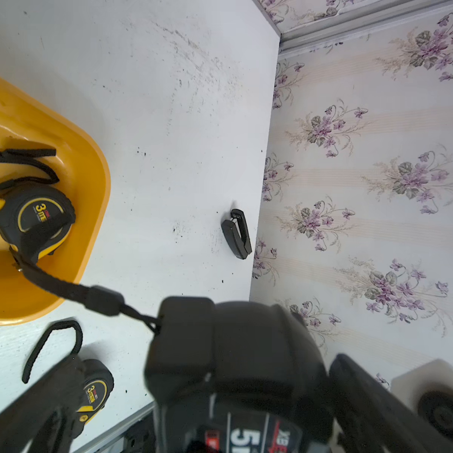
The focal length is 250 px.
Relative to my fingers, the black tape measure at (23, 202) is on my left.
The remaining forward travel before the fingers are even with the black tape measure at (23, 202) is 15 centimeters.
